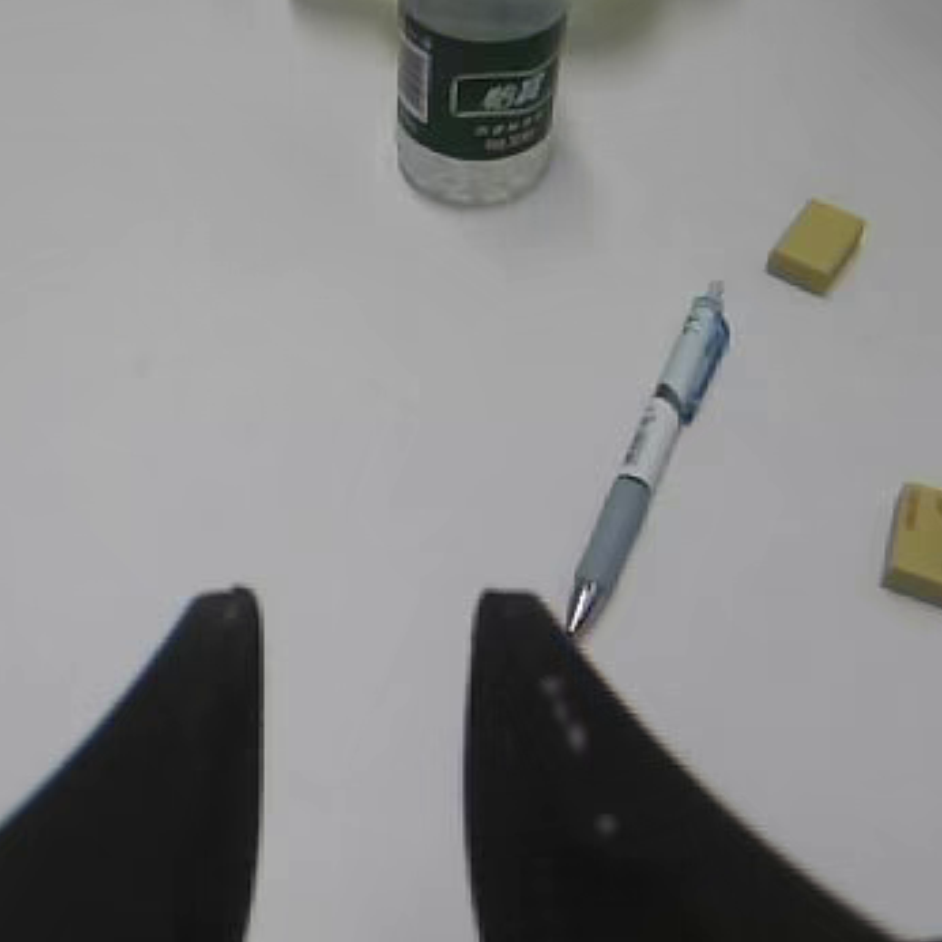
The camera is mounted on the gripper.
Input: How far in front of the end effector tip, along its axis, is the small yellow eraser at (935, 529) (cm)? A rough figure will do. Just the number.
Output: 24
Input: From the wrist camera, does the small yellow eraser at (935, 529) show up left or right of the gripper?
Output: right
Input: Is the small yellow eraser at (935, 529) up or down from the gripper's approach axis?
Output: down
